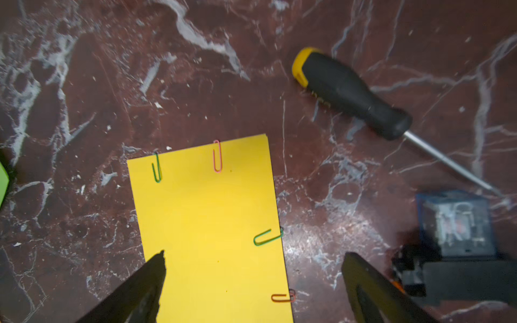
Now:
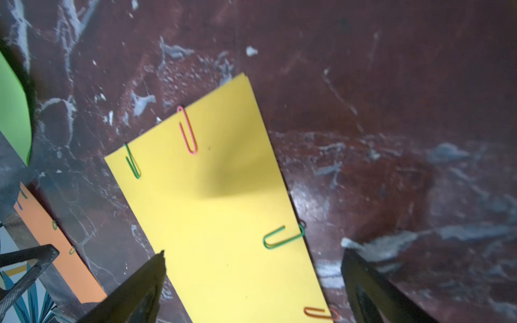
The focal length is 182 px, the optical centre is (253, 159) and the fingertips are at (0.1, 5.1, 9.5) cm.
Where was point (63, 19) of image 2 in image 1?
[58, 133]
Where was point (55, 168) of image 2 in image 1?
[14, 242]
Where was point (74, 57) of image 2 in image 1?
[60, 154]
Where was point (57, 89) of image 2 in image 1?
[39, 175]
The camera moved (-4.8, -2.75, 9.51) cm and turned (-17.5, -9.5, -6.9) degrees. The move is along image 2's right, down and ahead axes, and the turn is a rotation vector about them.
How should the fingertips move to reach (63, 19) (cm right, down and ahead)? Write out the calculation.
In image 1: (58, 133)
Lens distortion: small
With the camera's turn undone = (58, 133) rotated by (17.5, 9.5, 6.9) degrees = (105, 59)
Parallax in x = 105 - 63 = 42 px
Pixels from centre = 105 - 253 = -148 px
Depth = (focal length * move right - pixels from centre * move ahead) / parallax = (182 * (-4.8) - (-148) * 9.51) / 42 = (-873.6 - (-1407.48)) / 42 = 533.88 / 42 = 12.7 cm
Right of the camera: about -13.3 cm
Down from the camera: about -9.1 cm
Offset = (right, down, depth) - fingertips = (-13.3, -9.1, 12.7) - (0.1, 5.1, 9.5) = (-13.4, -14.2, 3.2) cm
If I closed now, would that point be between the fingertips? no
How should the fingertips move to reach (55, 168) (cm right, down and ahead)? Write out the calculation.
In image 1: (14, 242)
Lens distortion: small
With the camera's turn undone = (14, 242) rotated by (17.5, 9.5, 6.9) degrees = (88, 153)
Parallax in x = 88 - 55 = 33 px
Pixels from centre = 88 - 253 = -165 px
Depth = (focal length * move right - pixels from centre * move ahead) / parallax = (182 * (-4.8) - (-165) * 9.51) / 33 = (-873.6 - (-1569.15)) / 33 = 695.55 / 33 = 21.1 cm
Right of the camera: about -23.1 cm
Down from the camera: about 1.0 cm
Offset = (right, down, depth) - fingertips = (-23.1, 1.0, 21.1) - (0.1, 5.1, 9.5) = (-23.2, -4.1, 11.6) cm
If I closed now, would that point be between the fingertips? no
